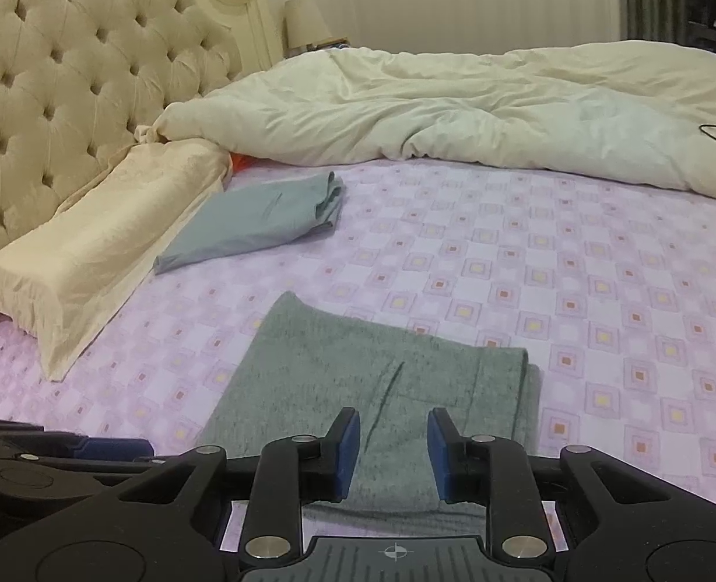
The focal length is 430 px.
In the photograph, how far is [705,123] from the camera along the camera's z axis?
646 millimetres

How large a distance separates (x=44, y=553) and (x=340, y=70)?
1382 mm

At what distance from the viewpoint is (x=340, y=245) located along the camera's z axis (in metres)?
0.637

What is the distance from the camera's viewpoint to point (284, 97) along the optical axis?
41.32 inches

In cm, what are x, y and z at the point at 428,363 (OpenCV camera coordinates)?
(6.8, 6.9, 42.1)

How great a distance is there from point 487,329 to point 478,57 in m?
0.996

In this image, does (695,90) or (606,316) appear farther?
(695,90)

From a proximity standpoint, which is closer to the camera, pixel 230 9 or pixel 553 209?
pixel 553 209

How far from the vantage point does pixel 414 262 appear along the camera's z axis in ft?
1.871

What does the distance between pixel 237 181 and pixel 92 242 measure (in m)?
0.362

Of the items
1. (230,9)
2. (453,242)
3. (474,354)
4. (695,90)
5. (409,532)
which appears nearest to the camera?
(409,532)

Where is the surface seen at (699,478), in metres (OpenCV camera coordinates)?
(0.282, 0.149, 0.262)

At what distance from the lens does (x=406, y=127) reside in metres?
0.838

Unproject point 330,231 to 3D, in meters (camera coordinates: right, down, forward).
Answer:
(-0.042, -0.090, 0.671)

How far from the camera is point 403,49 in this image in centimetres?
187.3

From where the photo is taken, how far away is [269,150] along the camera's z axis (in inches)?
35.69

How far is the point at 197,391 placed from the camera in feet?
1.519

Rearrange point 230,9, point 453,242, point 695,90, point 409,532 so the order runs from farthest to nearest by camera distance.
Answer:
point 230,9, point 695,90, point 453,242, point 409,532

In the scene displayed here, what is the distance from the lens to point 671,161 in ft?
1.956

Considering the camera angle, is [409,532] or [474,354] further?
[474,354]

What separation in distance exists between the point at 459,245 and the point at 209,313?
0.345 m

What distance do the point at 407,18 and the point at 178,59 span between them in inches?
44.81

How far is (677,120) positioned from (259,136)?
2.815ft
